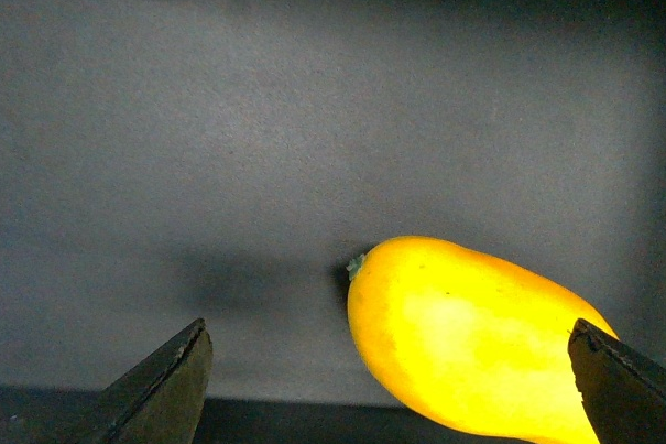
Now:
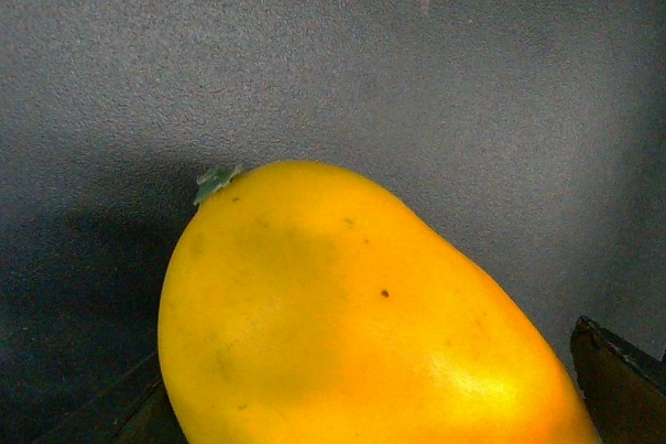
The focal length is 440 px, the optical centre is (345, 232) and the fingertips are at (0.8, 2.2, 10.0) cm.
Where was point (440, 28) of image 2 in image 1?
[504, 126]
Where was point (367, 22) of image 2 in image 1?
[460, 131]
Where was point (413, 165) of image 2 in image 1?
[497, 206]
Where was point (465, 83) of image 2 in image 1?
[523, 154]
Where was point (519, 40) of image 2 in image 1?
[553, 125]
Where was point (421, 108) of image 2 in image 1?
[497, 173]
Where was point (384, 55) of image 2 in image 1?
[473, 147]
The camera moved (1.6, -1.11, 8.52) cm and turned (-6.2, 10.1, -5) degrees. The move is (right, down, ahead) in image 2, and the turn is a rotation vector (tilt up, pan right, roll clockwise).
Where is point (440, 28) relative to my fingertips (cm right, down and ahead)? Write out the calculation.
Match in image 1: (504, 126)
Lens distortion: small
Without the rotation = (504, 126) rotated by (6.2, -10.1, 5) degrees = (435, 91)
Disparity in y = 91 − 28 = 63 px
Pixels from centre = 91 − 232 = -141 px
Depth = (focal length × move down − pixels from centre × move ahead) / disparity = (440 × (-1.11) − (-141) × 8.52) / 63 = (-488.4 − (-1201.32)) / 63 = 712.92 / 63 = 11.3 cm
Right of the camera = (x − centre x) × depth / focal length = (440 − 345) × 11.3 / 440 = 2.4 cm
Down from the camera = (y − centre y) × depth / focal length = (28 − 232) × 11.3 / 440 = -5.2 cm
From the fingertips = (right, down, depth) − fingertips = (2.4, -5.2, 11.3) − (0.8, 2.2, 10.0) = (1.6, -7.4, 1.3) cm
Between the fingers? no
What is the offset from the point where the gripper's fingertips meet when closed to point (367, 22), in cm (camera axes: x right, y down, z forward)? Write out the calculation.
Match in image 1: (460, 131)
Lens distortion: small
Without the rotation = (460, 131) rotated by (6.2, -10.1, 5) degrees = (393, 91)
Disparity in y = 91 − 22 = 69 px
Pixels from centre = 91 − 232 = -141 px
Depth = (focal length × move down − pixels from centre × move ahead) / disparity = (440 × (-1.11) − (-141) × 8.52) / 69 = (-488.4 − (-1201.32)) / 69 = 712.92 / 69 = 10.3 cm
Right of the camera = (x − centre x) × depth / focal length = (367 − 345) × 10.3 / 440 = 0.5 cm
Down from the camera = (y − centre y) × depth / focal length = (22 − 232) × 10.3 / 440 = -4.9 cm
From the fingertips = (right, down, depth) − fingertips = (0.5, -4.9, 10.3) − (0.8, 2.2, 10.0) = (-0.3, -7.1, 0.3) cm
Between the fingers? no
